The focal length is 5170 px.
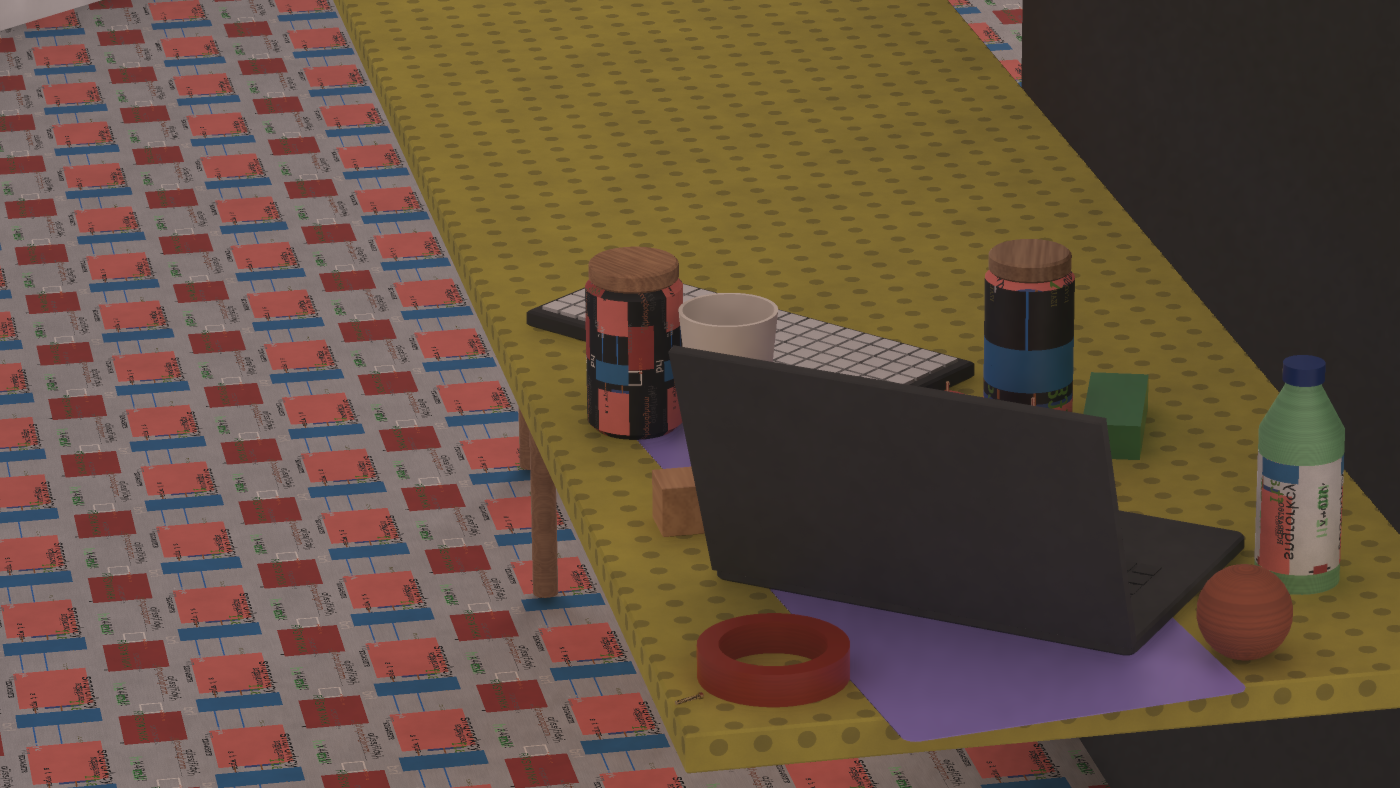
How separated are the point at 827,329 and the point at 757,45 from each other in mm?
832

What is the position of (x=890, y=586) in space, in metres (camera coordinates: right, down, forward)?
(0.135, 0.136, 3.653)

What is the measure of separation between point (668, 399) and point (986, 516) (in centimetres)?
47.3

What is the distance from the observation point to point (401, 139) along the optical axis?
15.536 feet

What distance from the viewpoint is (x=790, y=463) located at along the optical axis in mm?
3618

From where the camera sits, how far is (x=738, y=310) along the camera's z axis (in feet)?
13.013

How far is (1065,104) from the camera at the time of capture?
5.203 meters

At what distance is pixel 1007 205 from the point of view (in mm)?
4496

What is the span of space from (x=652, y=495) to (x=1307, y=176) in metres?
0.847

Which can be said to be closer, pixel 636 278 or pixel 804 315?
pixel 636 278

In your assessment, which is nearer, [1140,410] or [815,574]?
[815,574]

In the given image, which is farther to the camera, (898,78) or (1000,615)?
(898,78)

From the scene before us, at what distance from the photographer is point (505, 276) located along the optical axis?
14.229ft

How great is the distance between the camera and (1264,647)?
355.9cm

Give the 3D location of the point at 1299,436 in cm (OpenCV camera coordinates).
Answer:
(42.3, 3.0, 365.2)

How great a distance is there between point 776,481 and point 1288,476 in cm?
36.4

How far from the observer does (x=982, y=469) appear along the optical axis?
11.613ft
